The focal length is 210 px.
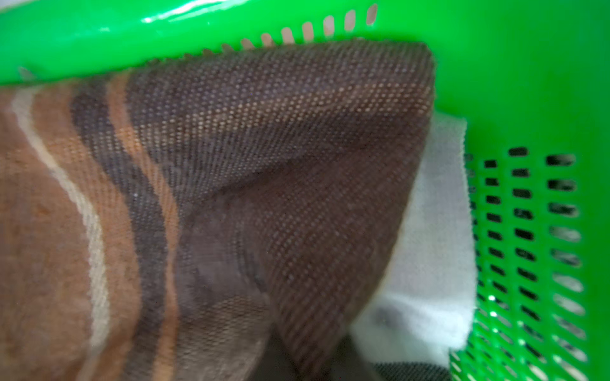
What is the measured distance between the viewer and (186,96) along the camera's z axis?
7.6 centimetres

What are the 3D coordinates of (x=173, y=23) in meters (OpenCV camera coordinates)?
(-0.047, -0.055, 0.076)

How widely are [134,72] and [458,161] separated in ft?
0.483

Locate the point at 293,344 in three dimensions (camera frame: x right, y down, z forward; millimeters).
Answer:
(-3, 45, 66)

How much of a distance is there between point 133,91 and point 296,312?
0.299 ft

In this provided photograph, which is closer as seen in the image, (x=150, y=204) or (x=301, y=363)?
(x=301, y=363)

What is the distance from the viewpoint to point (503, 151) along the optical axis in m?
0.094

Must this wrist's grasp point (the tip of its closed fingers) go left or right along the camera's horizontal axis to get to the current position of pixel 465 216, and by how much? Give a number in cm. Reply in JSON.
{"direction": "right", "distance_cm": 8.5}

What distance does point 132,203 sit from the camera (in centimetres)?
9.0

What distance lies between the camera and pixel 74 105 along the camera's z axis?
7.7 centimetres

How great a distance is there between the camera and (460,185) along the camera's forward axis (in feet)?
0.368

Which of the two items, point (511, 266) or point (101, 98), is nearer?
point (101, 98)

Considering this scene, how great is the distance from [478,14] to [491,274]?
0.113 metres

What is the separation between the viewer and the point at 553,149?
0.253ft

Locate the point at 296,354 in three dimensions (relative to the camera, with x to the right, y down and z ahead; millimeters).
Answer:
(-3, 46, 64)

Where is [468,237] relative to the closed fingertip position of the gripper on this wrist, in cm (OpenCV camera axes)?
(8.8, -2.6, 2.0)

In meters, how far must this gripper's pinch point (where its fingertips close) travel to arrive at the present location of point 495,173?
0.107

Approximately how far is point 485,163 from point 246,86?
117mm

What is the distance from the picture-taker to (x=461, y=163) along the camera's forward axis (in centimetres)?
11.0

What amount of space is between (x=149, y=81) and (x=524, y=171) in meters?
0.152

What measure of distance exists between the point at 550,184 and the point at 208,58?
139 mm

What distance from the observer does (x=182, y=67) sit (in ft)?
0.252
